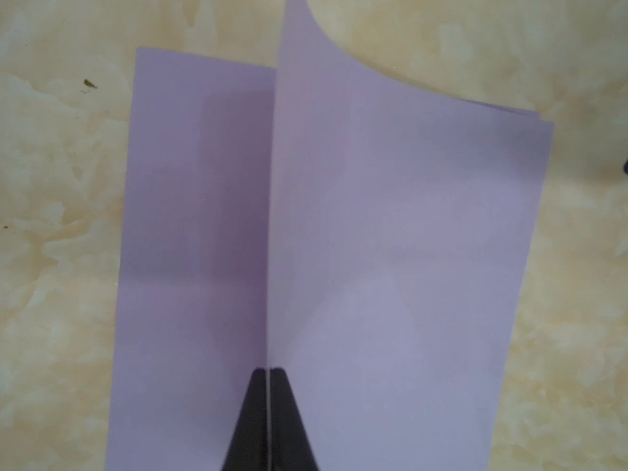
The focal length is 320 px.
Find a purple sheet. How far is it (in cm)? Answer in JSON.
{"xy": [410, 336], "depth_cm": 16.8}
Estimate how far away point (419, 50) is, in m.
0.150
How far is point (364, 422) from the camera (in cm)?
17.2
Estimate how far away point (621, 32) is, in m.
0.156
